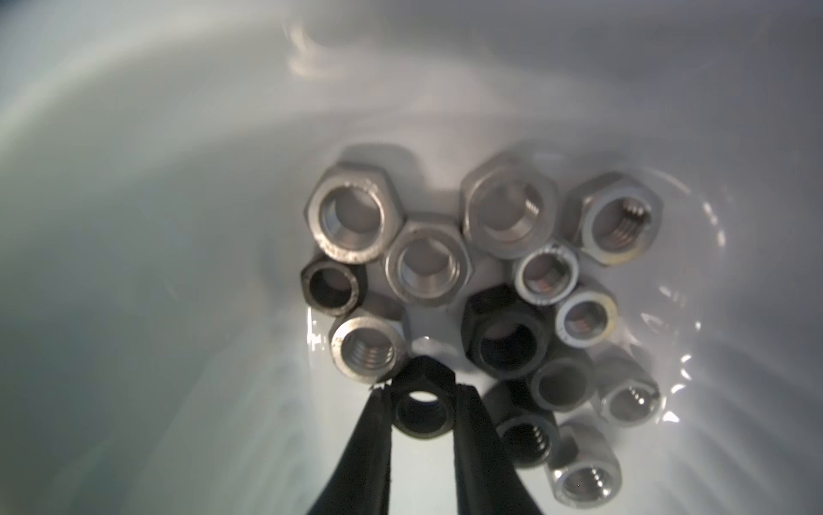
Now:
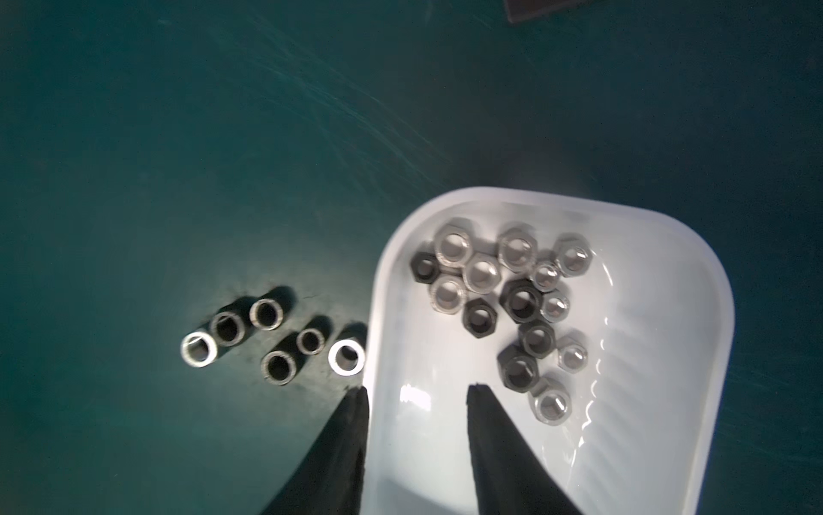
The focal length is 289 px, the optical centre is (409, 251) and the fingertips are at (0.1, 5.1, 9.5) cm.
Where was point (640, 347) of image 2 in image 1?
[768, 381]
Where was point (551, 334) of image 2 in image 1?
[584, 365]
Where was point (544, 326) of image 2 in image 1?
[570, 357]
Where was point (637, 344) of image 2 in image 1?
[762, 374]
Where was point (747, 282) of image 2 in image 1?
out of view
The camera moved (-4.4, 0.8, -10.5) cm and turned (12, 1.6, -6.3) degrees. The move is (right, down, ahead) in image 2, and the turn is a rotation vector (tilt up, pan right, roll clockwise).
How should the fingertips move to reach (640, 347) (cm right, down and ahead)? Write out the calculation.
Match in image 1: (768, 381)
Lens distortion: small
With the camera's turn undone = (768, 381) rotated by (-12, -1.6, 6.3) degrees = (776, 501)
Parallax in y = 501 - 347 = 154 px
Pixels from centre = 501 - 251 = 250 px
Depth = (focal length * move down - pixels from centre * move ahead) / parallax = (289 * 0.8 - 250 * (-10.5)) / 154 = (231.2 - (-2625)) / 154 = 2856.2 / 154 = 18.5 cm
Right of the camera ~ 14.9 cm
Down from the camera ~ 5.7 cm
From the fingertips = (right, down, depth) - fingertips = (14.9, 5.7, 18.5) - (0.1, 5.1, 9.5) = (14.8, 0.6, 9.0) cm
Would closing now pinch that exact spot? no
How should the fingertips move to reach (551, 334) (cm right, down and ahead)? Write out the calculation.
Match in image 1: (584, 365)
Lens distortion: small
With the camera's turn undone = (584, 365) rotated by (-12, -1.6, 6.3) degrees = (575, 461)
Parallax in y = 461 - 334 = 127 px
Pixels from centre = 461 - 251 = 210 px
Depth = (focal length * move down - pixels from centre * move ahead) / parallax = (289 * 0.8 - 210 * (-10.5)) / 127 = (231.2 - (-2205)) / 127 = 2436.2 / 127 = 19.2 cm
Right of the camera ~ 9.4 cm
Down from the camera ~ 5.1 cm
From the fingertips = (right, down, depth) - fingertips = (9.4, 5.1, 19.2) - (0.1, 5.1, 9.5) = (9.3, 0.0, 9.7) cm
Would closing now pinch that exact spot? no
